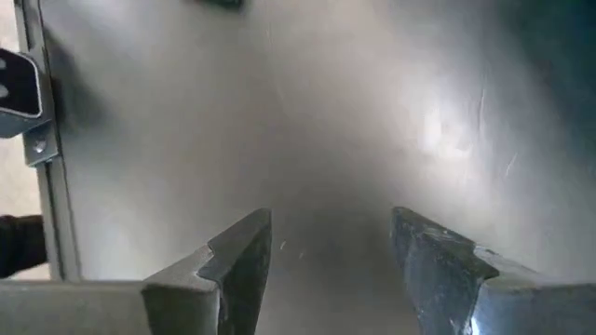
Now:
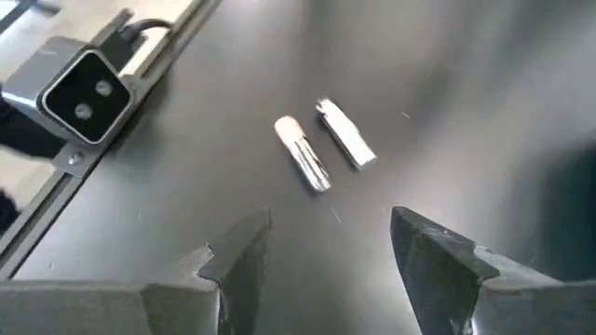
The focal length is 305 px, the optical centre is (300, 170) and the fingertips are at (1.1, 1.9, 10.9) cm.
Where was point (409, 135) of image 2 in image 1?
out of view
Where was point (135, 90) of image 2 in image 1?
[33, 58]
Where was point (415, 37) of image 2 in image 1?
out of view
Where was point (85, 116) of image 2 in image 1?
[4, 94]
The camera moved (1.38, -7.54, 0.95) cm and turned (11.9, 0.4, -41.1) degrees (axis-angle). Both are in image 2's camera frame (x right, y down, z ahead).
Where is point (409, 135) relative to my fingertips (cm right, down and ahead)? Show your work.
Match in image 1: out of view, so can't triangulate
Depth ≈ 19.9 cm
Right of the camera = (x - centre x) * depth / focal length = (409 - 300) * 19.9 / 305 = 7.1 cm
Down from the camera = (y - centre y) * depth / focal length = (135 - 170) * 19.9 / 305 = -2.3 cm
Offset = (right, down, depth) - fingertips = (7.1, -2.3, 19.9) - (1.1, 1.9, 10.9) = (6.0, -4.2, 9.0) cm
If I closed now, would that point be between the fingertips? no
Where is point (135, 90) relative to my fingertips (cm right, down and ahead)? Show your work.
Match in image 1: (33, 58)
Lens distortion: small
Without the rotation = (33, 58) rotated by (-11.9, -0.4, 41.1) degrees = (163, -11)
Shift in y = -11 - 90 = -101 px
Pixels from centre = -11 - 170 = -181 px
Depth = (focal length * move down - pixels from centre * move ahead) / shift = (305 * (-7.54) - (-181) * 0.95) / (-101) = (-2299.7 - (-171.95)) / (-101) = -2127.75 / (-101) = 21.1 cm
Right of the camera ≈ -11.6 cm
Down from the camera ≈ -5.6 cm
Offset = (right, down, depth) - fingertips = (-11.6, -5.6, 21.1) - (1.1, 1.9, 10.9) = (-12.7, -7.5, 10.2) cm
If I closed now, would that point be between the fingertips? no
